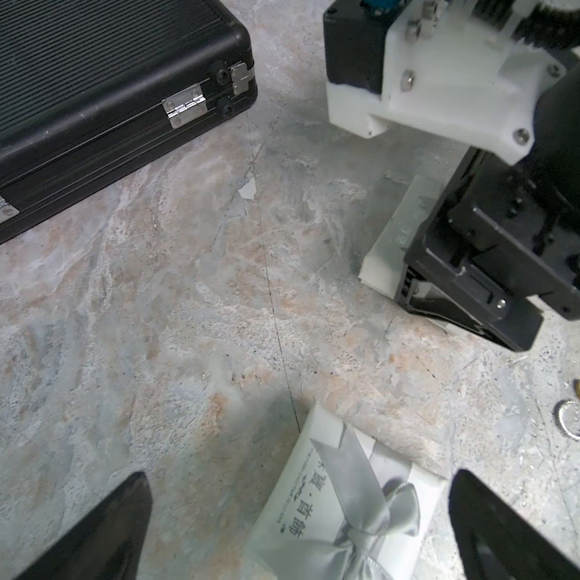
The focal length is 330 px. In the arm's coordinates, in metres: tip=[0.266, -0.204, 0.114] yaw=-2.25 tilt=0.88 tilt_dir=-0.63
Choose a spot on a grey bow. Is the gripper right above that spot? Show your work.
Grey bow: at (365, 501)
Spot straight below the gripper: (308, 466)
Offset right in the image ~ 0.025 m
Offset up in the image ~ -0.013 m
Image right, in the arm's axes = (cos(yaw), sin(yaw)) = (cos(-2.25), sin(-2.25)) = (-0.628, -0.778)
Image up, in the arm's axes = (-sin(yaw), cos(yaw)) = (0.778, -0.628)
Move = offset right * image right + offset up * image up = 0.025 * (-0.628, -0.778) + (-0.013) * (0.778, -0.628) = (-0.026, -0.011) m
Goal = tip + move = (0.266, -0.204) + (-0.026, -0.011) = (0.240, -0.215) m
Length of the move = sqrt((-0.026)**2 + (-0.011)**2) = 0.028 m
Lined up (within 0.02 m)? 0.028 >= 0.02, so no
